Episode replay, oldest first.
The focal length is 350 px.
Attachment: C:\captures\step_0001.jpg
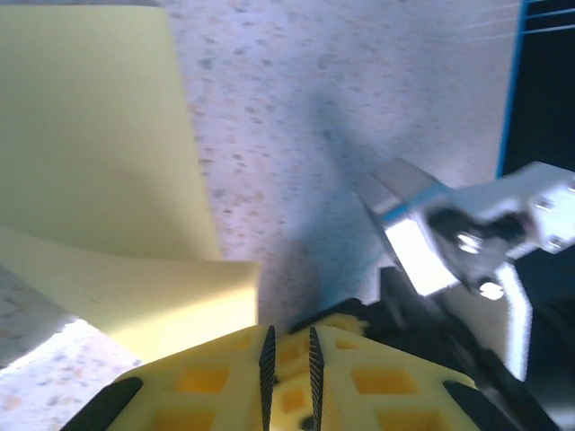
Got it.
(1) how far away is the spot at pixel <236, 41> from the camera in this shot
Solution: 11.9 centimetres
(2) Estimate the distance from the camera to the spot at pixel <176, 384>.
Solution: 6.5 centimetres
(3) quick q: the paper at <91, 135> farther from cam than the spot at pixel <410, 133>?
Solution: Nope
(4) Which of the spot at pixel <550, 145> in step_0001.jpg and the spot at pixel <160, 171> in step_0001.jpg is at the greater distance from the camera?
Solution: The spot at pixel <550, 145> in step_0001.jpg
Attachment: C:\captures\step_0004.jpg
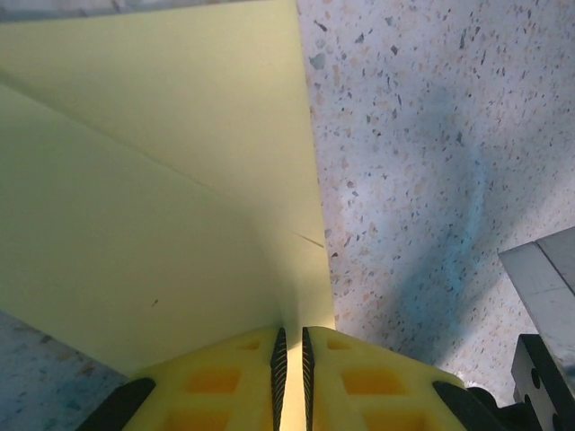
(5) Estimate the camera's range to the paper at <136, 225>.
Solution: 6.3 centimetres
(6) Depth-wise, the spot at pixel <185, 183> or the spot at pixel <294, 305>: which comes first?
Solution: The spot at pixel <185, 183>
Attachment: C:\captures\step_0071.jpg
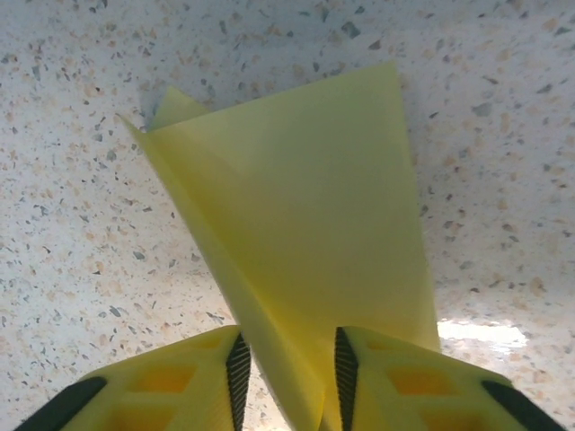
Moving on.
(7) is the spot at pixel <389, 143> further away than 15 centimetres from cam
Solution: Nope
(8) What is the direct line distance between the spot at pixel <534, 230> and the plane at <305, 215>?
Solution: 6.3 centimetres
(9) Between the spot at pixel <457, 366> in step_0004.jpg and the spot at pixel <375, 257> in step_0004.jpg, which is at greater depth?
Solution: The spot at pixel <457, 366> in step_0004.jpg
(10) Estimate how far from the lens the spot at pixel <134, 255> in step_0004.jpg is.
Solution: 6.4 centimetres
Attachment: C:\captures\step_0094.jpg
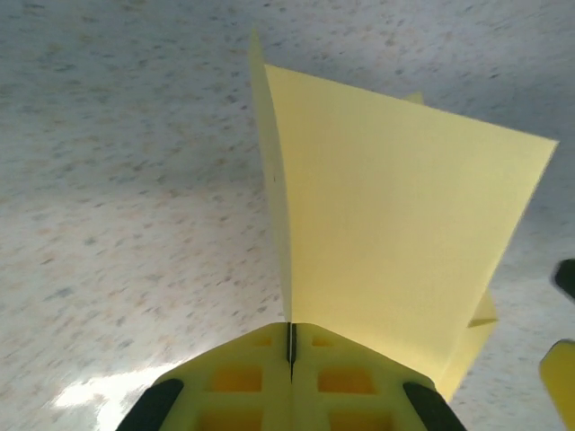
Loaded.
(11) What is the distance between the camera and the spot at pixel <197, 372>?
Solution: 6.6 centimetres
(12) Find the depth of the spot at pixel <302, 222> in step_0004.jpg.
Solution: 8.8 centimetres
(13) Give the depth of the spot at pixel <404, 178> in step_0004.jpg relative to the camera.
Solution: 11.1 centimetres
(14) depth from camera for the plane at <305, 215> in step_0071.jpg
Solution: 10.5 centimetres
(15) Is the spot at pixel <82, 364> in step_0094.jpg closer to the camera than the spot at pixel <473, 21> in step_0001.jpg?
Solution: Yep
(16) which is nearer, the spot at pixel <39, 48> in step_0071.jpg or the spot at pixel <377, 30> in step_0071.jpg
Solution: The spot at pixel <377, 30> in step_0071.jpg
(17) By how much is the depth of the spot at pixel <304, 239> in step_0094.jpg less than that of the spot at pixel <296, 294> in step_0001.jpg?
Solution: 6.8 centimetres
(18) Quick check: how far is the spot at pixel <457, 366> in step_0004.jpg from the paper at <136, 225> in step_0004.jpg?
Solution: 18.8 centimetres
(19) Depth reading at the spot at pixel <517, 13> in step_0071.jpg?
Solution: 8.4 centimetres
